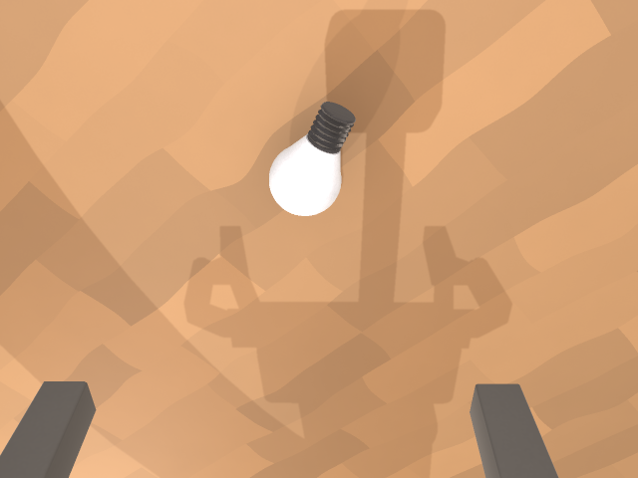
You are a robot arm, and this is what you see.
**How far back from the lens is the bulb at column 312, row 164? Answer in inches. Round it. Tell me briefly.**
Close to 10 inches.

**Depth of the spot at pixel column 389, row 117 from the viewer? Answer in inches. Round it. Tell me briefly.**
Maybe 11 inches.

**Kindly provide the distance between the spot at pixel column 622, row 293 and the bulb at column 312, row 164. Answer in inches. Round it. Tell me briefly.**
roughly 8 inches

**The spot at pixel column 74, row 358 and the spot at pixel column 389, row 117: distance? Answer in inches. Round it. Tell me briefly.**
About 10 inches, straight-line.

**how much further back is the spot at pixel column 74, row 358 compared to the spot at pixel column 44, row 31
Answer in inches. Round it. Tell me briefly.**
Something like 5 inches.

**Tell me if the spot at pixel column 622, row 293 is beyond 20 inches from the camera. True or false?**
false

